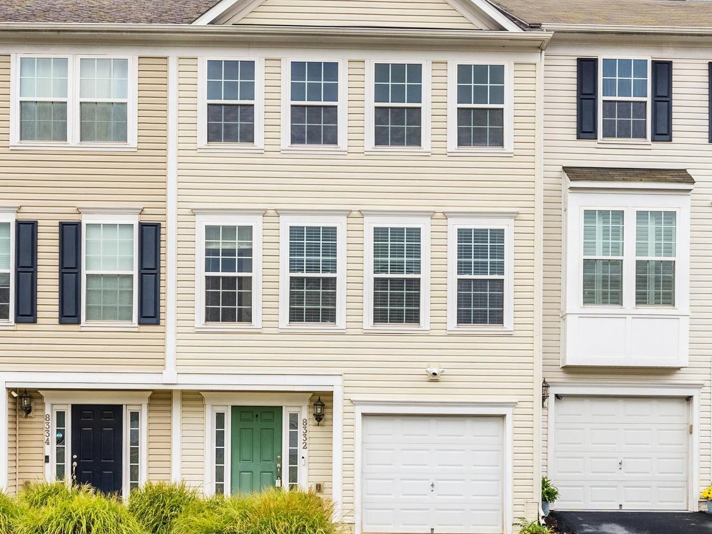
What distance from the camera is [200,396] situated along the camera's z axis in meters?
13.6

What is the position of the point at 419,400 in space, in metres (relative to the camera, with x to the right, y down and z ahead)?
(1.03, 2.18, 13.47)

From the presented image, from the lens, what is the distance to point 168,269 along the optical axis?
1330 cm

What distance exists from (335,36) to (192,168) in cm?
321

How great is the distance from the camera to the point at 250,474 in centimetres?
1366

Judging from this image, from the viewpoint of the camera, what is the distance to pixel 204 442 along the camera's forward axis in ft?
44.7

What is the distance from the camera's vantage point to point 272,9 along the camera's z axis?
13360 mm

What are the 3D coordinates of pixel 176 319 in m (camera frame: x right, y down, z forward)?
(-2.95, 0.85, 13.30)

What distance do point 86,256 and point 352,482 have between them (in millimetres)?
5743

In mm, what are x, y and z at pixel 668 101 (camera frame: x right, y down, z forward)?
(5497, -2920, 14481)

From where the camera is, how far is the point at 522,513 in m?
13.5

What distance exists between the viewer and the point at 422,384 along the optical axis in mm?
13501

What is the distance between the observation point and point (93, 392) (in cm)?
1361

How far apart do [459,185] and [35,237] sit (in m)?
7.06

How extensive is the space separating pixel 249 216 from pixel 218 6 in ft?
11.4

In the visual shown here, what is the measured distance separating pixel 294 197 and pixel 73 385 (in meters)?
4.75

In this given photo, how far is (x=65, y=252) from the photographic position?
43.4 ft

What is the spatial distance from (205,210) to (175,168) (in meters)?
0.86
